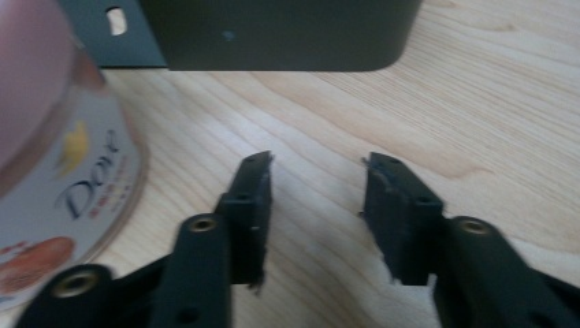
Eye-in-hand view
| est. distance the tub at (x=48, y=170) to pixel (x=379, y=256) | 4.0 inches. |
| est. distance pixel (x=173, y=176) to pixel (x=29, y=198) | 1.9 inches. |
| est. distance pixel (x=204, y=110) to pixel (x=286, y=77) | 1.6 inches. |
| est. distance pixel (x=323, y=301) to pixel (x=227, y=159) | 2.5 inches. |
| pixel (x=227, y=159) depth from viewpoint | 4.8 inches. |
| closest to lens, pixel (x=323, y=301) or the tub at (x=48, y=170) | The tub at (x=48, y=170). |
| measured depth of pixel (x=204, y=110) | 5.2 inches. |
